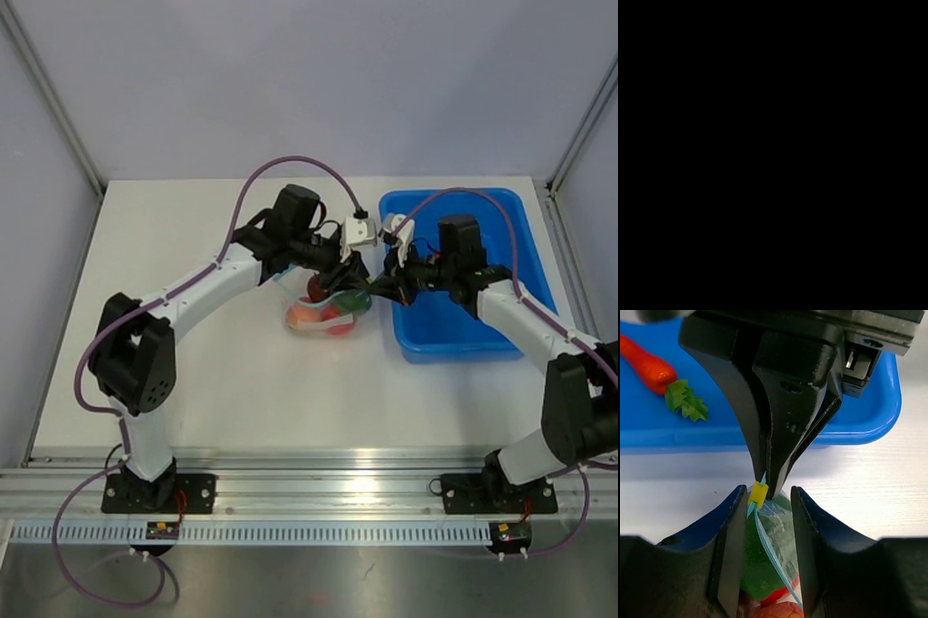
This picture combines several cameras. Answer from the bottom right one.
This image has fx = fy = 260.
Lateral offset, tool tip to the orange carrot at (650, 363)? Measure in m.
0.163 left
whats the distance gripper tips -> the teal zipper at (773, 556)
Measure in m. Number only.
0.045
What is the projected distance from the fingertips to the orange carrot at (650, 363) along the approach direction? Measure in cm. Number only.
23.4
